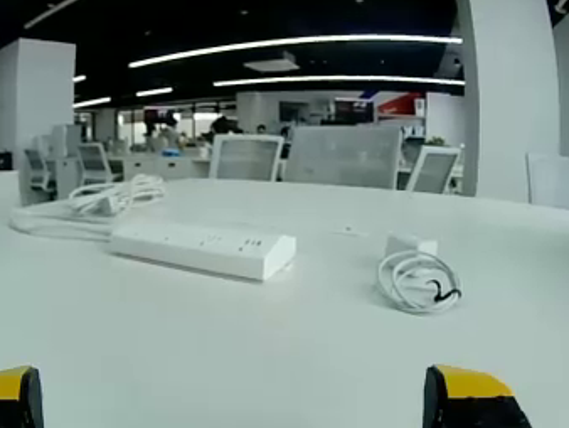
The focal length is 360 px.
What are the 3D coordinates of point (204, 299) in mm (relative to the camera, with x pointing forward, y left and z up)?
(290, 67, -72)

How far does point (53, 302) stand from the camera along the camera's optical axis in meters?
0.25

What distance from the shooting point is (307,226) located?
56.9 centimetres

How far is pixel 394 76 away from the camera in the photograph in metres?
4.37

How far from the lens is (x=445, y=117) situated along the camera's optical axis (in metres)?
4.31

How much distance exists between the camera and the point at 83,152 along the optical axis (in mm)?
3203

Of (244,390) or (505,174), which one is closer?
(244,390)

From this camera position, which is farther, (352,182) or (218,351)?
(352,182)

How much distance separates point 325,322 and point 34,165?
14.545 feet

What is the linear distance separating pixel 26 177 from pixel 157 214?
13.385 ft

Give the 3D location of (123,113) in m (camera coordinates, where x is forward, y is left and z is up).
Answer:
(4.316, 2.137, 1.376)

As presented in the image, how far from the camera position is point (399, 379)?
0.621 ft

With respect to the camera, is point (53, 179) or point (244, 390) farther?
point (53, 179)

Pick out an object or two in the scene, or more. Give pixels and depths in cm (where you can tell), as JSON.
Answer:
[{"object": "coiled cable", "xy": [420, 275]}, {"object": "power strip", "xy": [202, 250], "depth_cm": 34.7}]

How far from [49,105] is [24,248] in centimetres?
441.2

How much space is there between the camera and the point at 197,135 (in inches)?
174.41

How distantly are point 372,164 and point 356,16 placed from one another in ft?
10.87

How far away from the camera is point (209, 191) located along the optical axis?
3.175 feet
